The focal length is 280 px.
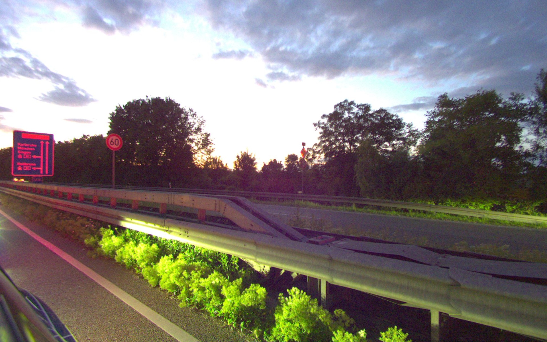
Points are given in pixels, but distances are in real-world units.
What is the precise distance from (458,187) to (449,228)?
22.7 feet

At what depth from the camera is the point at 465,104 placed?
15025 millimetres

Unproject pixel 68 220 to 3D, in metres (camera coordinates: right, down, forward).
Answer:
(-5.77, 1.40, 8.17)

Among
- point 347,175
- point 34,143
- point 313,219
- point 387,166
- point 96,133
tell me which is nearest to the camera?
point 313,219

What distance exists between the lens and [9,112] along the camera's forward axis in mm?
20533

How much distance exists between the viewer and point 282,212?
14.5m

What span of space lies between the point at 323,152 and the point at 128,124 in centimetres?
2492

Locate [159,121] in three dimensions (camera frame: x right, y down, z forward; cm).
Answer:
(-1306, -561, 3371)

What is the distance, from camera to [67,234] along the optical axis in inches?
277

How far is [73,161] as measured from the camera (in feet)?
190

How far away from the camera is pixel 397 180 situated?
17707 mm

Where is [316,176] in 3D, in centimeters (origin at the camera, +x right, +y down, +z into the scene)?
(569, 72, 3434)

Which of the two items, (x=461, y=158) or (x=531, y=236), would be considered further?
(x=461, y=158)

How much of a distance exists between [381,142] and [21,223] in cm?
2995

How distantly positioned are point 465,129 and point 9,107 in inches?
1184

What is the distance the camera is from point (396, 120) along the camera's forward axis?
31713 millimetres

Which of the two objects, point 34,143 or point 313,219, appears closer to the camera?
point 313,219

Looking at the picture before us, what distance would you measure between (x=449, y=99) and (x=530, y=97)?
372 cm

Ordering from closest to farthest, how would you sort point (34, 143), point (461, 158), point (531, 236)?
point (531, 236) → point (461, 158) → point (34, 143)

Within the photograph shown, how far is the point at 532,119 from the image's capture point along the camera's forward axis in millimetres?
13282

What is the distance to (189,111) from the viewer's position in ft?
119

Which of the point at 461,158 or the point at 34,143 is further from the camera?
the point at 34,143

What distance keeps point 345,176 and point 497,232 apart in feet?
75.4
